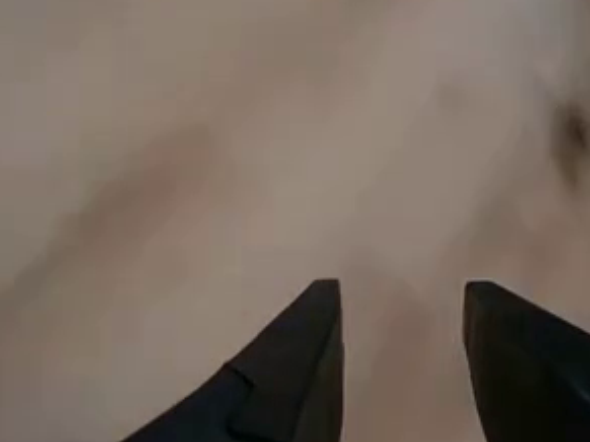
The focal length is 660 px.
Between point (x=27, y=49) and point (x=404, y=209), the one that comes first in depth is point (x=27, y=49).
The range from the camera to point (x=248, y=177) is 28.1 centimeters.
From the viewpoint of this photo, point (x=100, y=140) is 25.6 centimeters away.
In camera coordinates, point (x=288, y=35) has a depth of 31.5 centimeters.
The actual distance between point (x=303, y=31) and point (x=404, y=209) is close to 10.1 centimeters.
The range from the camera to point (x=430, y=309) is 30.6 centimeters.
